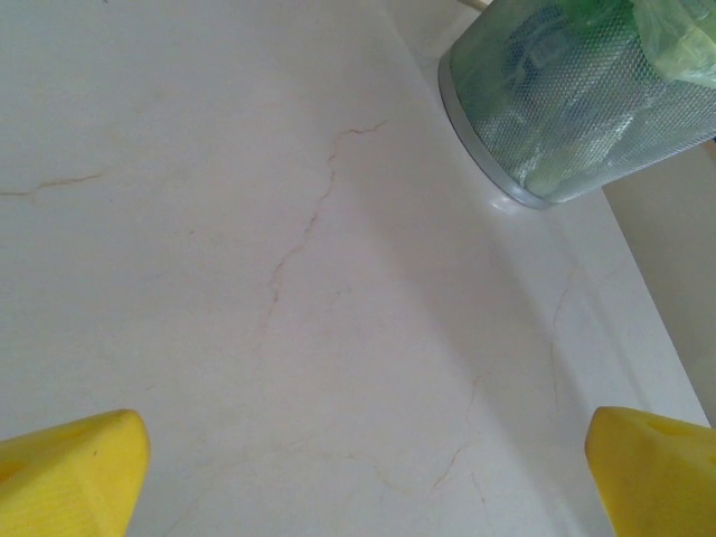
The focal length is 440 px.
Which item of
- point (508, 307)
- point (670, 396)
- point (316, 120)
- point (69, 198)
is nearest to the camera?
point (69, 198)

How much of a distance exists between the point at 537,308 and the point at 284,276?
0.840 feet

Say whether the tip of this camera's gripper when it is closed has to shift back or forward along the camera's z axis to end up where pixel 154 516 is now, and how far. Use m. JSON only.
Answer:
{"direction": "forward", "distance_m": 0.084}

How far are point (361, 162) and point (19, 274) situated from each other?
0.736ft

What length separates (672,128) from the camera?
1.139ft

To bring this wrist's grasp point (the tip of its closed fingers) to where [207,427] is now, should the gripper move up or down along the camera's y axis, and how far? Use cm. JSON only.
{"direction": "down", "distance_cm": 3.9}

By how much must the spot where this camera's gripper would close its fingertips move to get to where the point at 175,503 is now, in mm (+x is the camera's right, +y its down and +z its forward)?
(-79, 64, 90)

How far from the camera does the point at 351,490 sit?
0.760ft

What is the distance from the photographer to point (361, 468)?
0.788 feet

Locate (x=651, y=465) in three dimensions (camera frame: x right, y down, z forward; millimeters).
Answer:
(50, 34, 74)

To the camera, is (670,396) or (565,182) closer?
(565,182)

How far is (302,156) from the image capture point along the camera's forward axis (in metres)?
0.299

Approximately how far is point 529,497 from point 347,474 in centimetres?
15.6

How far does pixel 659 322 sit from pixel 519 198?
0.962ft

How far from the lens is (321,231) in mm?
285

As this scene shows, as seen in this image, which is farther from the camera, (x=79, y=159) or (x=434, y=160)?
(x=434, y=160)

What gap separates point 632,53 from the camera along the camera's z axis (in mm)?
311

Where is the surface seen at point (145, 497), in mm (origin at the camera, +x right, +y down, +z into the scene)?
(-87, 94, 178)

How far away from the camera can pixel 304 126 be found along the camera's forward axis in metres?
0.310

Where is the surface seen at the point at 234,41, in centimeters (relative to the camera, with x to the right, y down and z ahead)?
(-8.5, -15.5, 30.0)

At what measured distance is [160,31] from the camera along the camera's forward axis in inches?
10.48

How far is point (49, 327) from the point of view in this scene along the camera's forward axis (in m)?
0.180

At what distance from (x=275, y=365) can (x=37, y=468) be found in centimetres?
16.6

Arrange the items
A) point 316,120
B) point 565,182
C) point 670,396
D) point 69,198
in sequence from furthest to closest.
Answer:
point 670,396
point 565,182
point 316,120
point 69,198

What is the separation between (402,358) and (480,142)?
0.238m

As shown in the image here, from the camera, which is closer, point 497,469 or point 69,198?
point 69,198

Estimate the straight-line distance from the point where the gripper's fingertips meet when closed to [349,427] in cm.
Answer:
16.1
